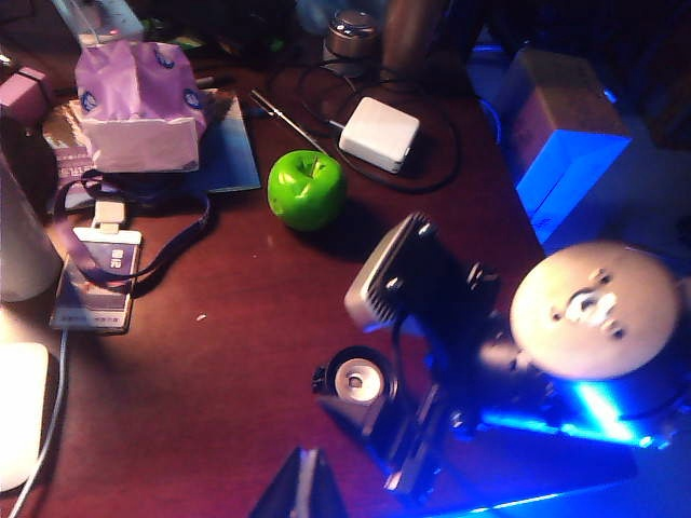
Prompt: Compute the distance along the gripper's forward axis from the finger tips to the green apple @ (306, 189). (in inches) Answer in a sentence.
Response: The forward offset of the green apple @ (306, 189) from the gripper's fingertips along the approach axis is 14.8 inches.

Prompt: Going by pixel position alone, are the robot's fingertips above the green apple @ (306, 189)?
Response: No.

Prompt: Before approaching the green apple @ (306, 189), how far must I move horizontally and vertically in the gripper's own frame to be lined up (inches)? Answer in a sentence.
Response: The alignment correction needed for the green apple @ (306, 189) in the gripper frame is 1.6 inches to the left and 3.4 inches down.

